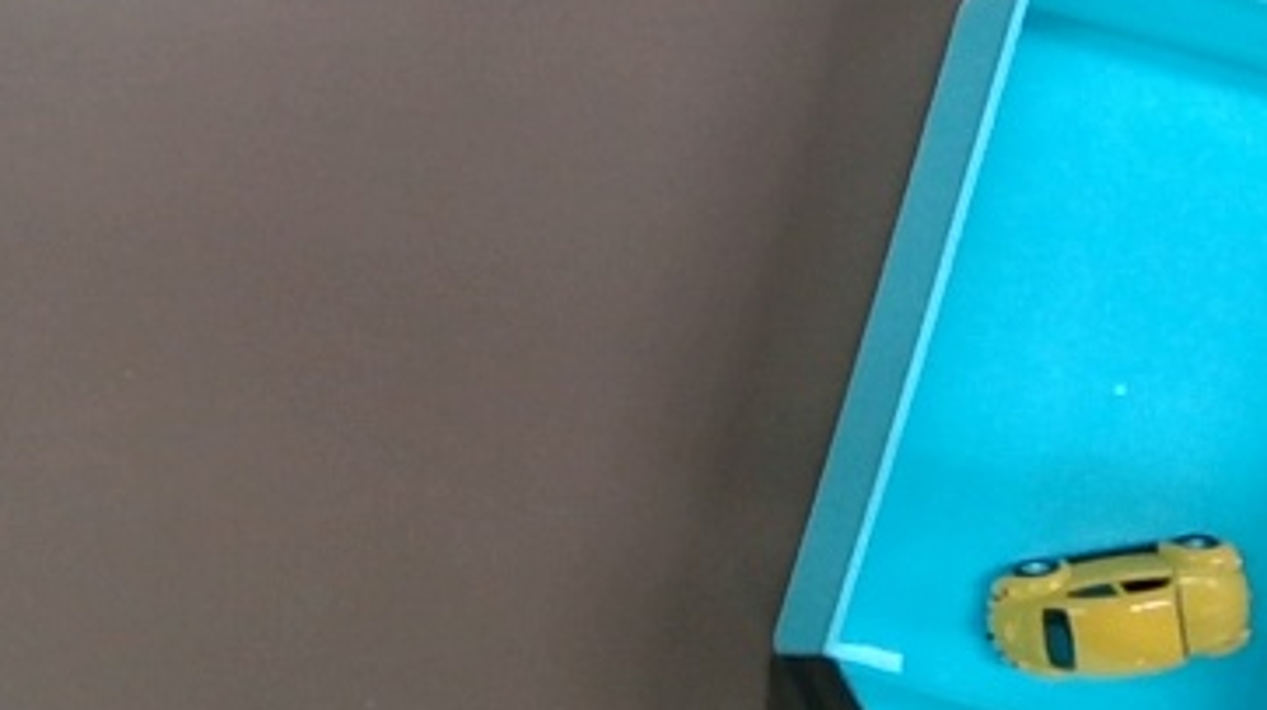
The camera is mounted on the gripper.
The depth of the yellow beetle car is 55.2 cm.
In real life, the yellow beetle car is about 10.5 cm long.
Width-wise, the yellow beetle car comes in at 4.9 cm.
